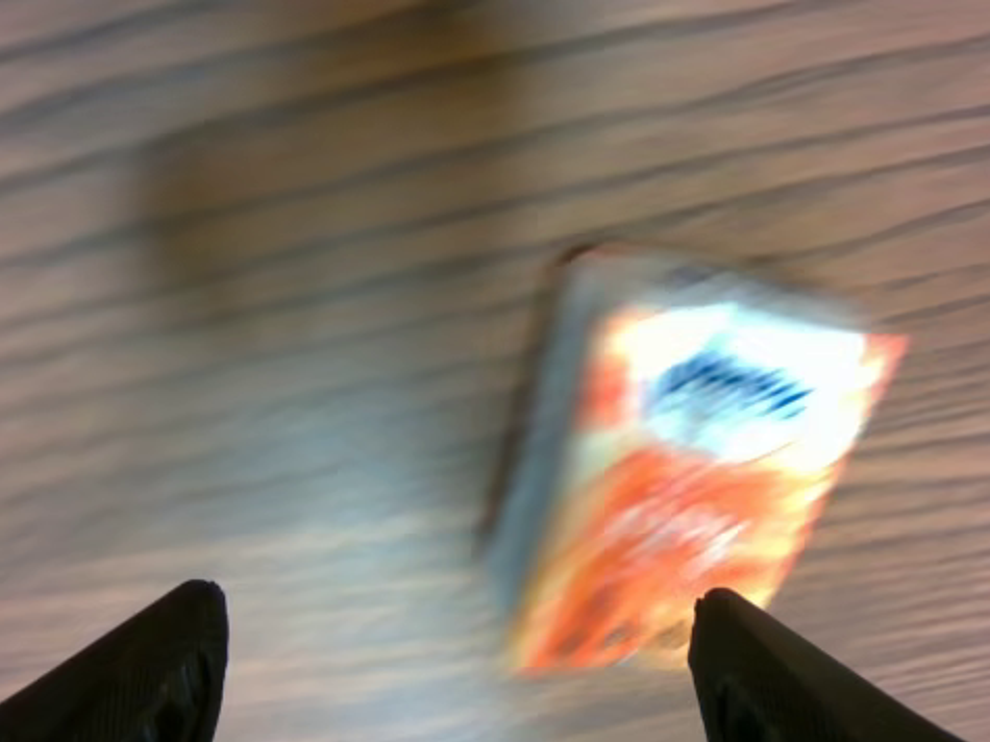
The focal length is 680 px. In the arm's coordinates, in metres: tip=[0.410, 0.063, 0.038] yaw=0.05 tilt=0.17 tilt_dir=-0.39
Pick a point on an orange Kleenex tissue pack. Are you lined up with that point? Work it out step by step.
Orange Kleenex tissue pack: pixel (713, 376)
Spot straight below the gripper: (432, 450)
Offset right in the picture ≈ 0.054 m
Offset up in the picture ≈ 0.012 m
Picture right, in the arm's axes = (cos(yaw), sin(yaw)) = (cos(0.05), sin(0.05)) = (0.999, 0.050)
Picture up, in the arm's axes = (-sin(yaw), cos(yaw)) = (-0.050, 0.999)
Move = offset right × picture right + offset up × picture up = 0.054 × (0.999, 0.050) + 0.012 × (-0.050, 0.999) = (0.053, 0.015) m
Goal = tip + move = (0.410, 0.063) + (0.053, 0.015) = (0.463, 0.078) m
Distance to move = √(0.053² + 0.015²) = 0.055 m
Lined up (within 0.02 m)? 0.055 ≥ 0.02, so no
